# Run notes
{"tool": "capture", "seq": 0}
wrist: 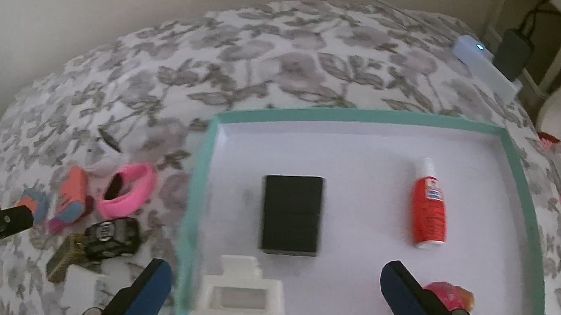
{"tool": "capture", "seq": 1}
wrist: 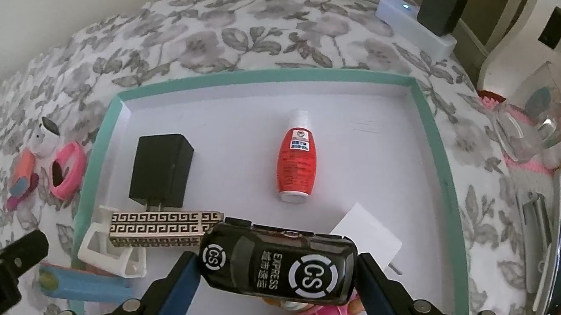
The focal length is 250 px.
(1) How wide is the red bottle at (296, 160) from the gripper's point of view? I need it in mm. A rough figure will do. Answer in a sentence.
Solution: The true width of the red bottle at (296, 160) is 27 mm.
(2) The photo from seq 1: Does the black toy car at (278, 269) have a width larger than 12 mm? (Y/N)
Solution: Y.
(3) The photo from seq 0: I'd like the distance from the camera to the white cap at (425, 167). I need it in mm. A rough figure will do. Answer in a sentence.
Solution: The distance between the camera and the white cap at (425, 167) comes out to 173 mm.
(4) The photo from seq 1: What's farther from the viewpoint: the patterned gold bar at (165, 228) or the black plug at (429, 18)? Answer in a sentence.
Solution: Comparing the patterned gold bar at (165, 228) with the black plug at (429, 18), the object at greater depth is the black plug.
